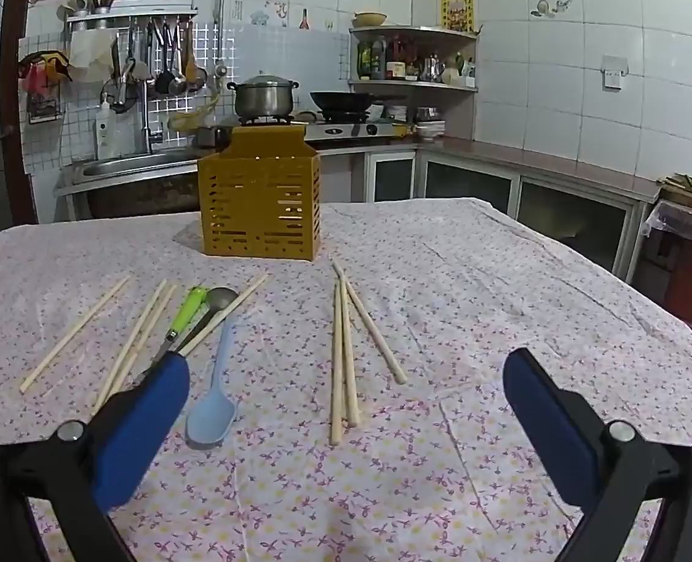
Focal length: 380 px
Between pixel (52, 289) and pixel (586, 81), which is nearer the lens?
pixel (52, 289)
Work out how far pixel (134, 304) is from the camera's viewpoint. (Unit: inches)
14.4
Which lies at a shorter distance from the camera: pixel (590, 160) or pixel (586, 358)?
pixel (586, 358)
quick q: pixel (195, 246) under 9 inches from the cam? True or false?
false
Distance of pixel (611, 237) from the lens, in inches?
45.3
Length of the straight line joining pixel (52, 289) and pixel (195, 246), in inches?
8.7
